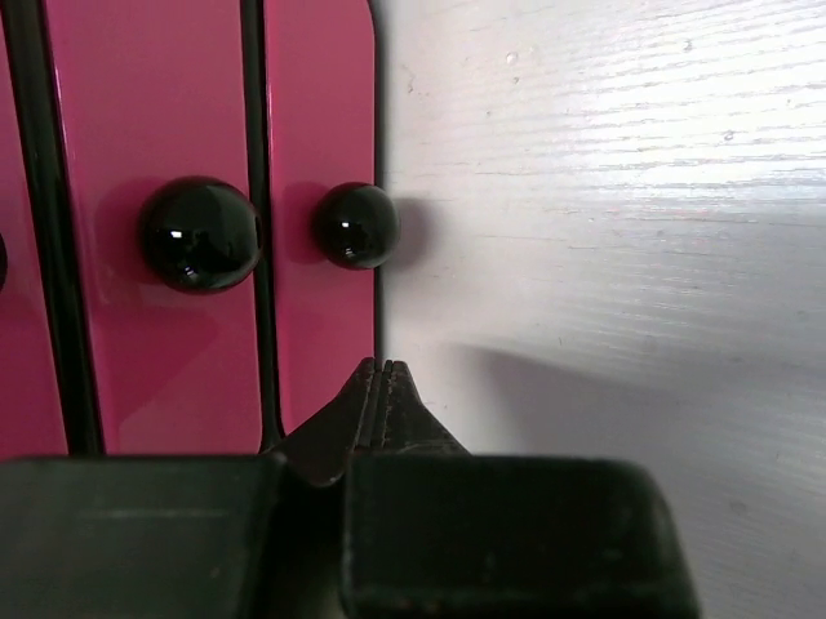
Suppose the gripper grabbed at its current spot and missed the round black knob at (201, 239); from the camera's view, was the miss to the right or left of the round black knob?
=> right
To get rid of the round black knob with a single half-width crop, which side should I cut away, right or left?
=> left
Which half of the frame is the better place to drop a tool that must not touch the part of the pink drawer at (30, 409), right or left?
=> right
